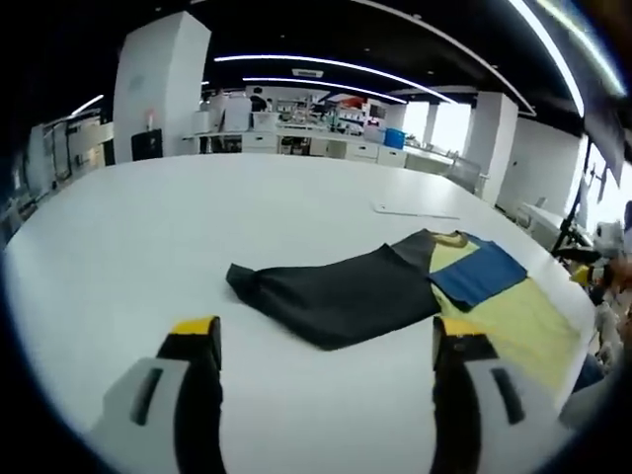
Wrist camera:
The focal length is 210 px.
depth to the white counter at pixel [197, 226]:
336 mm
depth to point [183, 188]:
488 mm
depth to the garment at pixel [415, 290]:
259 mm
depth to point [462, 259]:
343 mm
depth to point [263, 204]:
444 mm
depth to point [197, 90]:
1995 mm
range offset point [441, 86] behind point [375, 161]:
1673 mm
